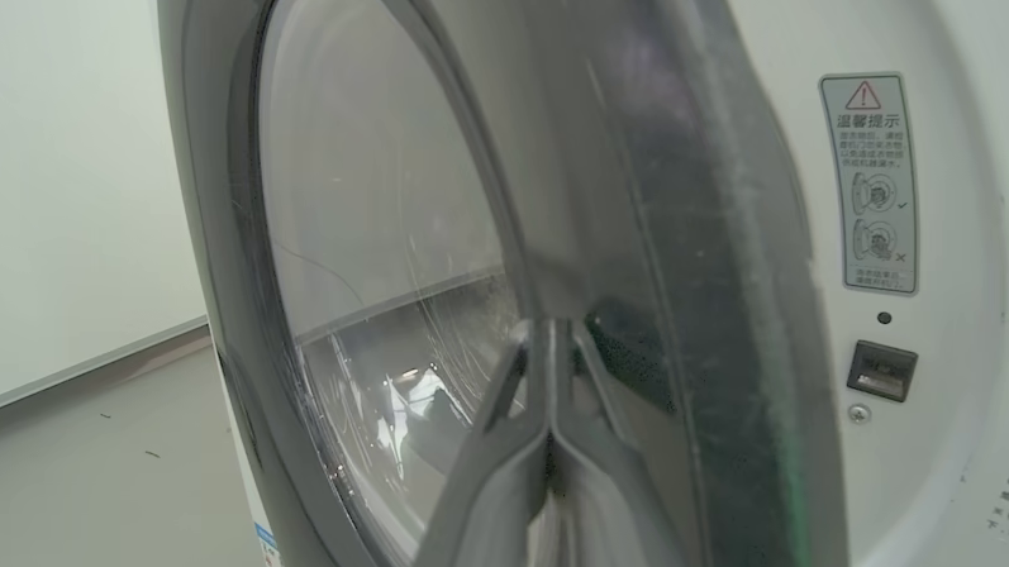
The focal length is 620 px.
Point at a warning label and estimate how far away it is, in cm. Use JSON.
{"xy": [865, 101], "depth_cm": 20.7}
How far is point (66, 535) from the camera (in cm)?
79.5
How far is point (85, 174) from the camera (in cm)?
88.1
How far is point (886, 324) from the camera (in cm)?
22.5
